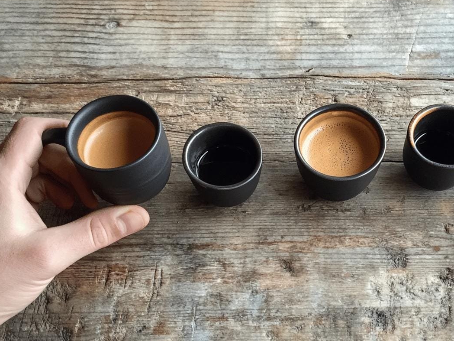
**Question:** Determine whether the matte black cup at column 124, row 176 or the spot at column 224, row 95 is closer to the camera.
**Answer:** the matte black cup at column 124, row 176

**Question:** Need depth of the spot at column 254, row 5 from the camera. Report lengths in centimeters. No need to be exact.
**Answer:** 57 cm

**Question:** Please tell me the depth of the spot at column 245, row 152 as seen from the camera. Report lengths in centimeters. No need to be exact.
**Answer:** 48 cm

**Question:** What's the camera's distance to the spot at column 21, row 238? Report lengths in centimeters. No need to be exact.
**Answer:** 43 cm

